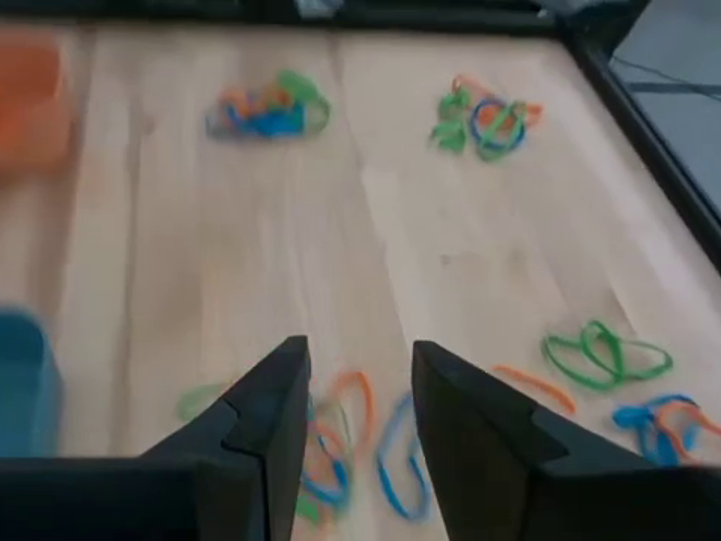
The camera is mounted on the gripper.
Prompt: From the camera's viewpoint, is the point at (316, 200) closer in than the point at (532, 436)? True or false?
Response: False.

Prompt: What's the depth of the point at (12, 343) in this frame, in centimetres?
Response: Approx. 26.1 cm.

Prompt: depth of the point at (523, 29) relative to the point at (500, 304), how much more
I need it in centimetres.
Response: Approx. 22.6 cm.

